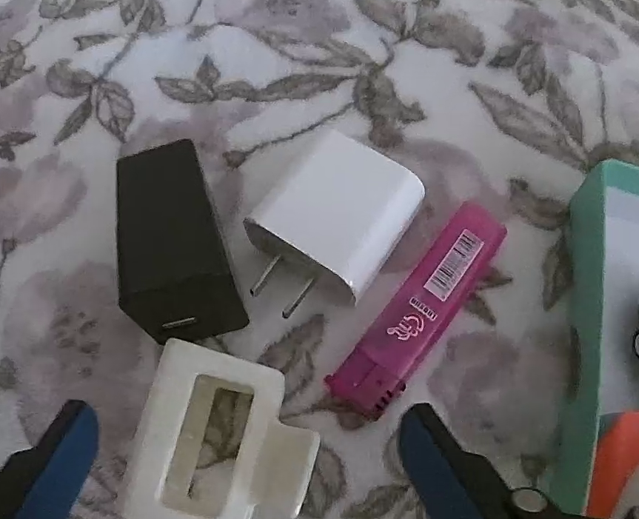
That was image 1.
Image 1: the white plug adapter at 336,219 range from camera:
13.5 cm
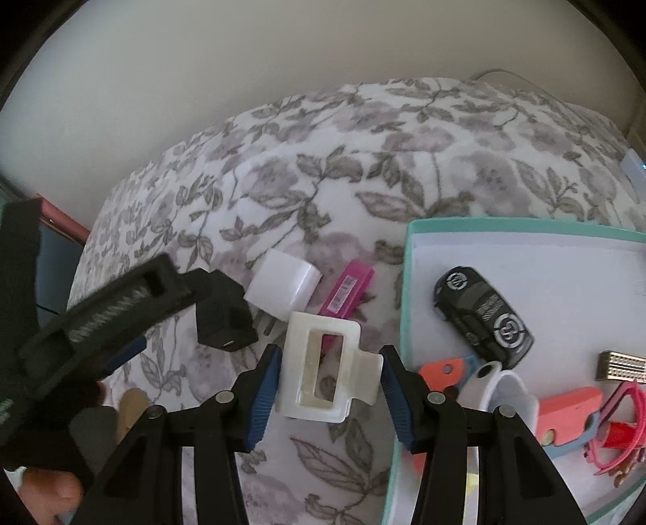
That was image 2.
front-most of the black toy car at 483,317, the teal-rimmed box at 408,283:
The black toy car
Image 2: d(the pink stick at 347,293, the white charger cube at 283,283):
4.4 cm
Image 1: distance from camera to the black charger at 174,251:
11.5 cm
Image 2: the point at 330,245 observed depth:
19.4 cm
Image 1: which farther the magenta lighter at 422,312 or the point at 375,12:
The point at 375,12
